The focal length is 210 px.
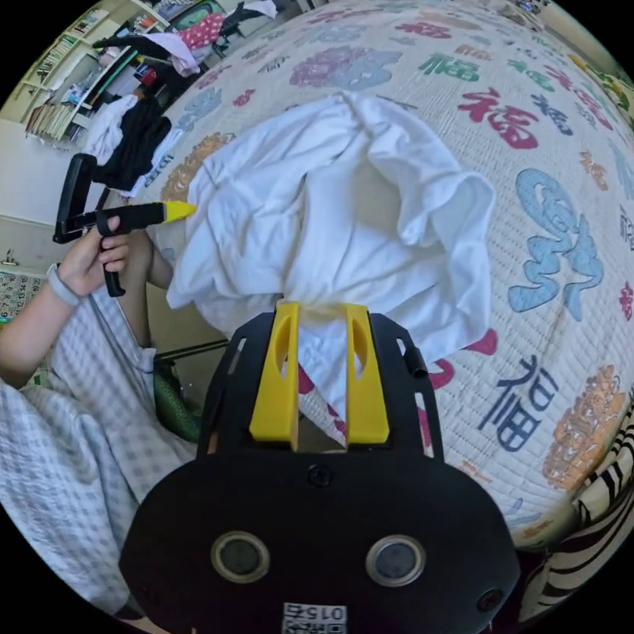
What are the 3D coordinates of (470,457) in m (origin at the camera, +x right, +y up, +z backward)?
(0.140, -0.130, -0.140)

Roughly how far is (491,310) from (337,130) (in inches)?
9.44

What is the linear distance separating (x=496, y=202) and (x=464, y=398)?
178 mm

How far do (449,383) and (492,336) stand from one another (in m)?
0.05

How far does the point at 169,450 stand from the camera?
0.597ft

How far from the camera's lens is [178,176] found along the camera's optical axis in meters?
0.27

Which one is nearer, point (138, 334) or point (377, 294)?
point (377, 294)

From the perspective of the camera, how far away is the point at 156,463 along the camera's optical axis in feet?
0.53

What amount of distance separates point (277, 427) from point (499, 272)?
197 mm

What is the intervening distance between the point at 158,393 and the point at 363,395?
1.114 ft

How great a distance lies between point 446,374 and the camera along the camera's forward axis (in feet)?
0.51

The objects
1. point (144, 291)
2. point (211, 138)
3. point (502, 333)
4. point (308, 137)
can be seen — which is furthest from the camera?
point (144, 291)

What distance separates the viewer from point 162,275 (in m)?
0.38

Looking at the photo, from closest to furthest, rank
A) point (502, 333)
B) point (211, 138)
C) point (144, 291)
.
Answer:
point (502, 333) → point (211, 138) → point (144, 291)

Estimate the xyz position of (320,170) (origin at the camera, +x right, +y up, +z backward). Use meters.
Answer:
(0.002, 0.148, -0.188)

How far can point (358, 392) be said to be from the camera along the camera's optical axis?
71mm

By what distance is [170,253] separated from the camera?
10.58 inches

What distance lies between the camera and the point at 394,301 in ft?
0.54

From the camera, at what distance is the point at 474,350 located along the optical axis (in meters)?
0.15

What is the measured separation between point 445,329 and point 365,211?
0.12 metres

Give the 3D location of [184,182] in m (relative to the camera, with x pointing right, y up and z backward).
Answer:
(-0.210, 0.210, -0.259)

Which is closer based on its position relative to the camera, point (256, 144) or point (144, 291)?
point (256, 144)

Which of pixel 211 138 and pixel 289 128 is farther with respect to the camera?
pixel 211 138
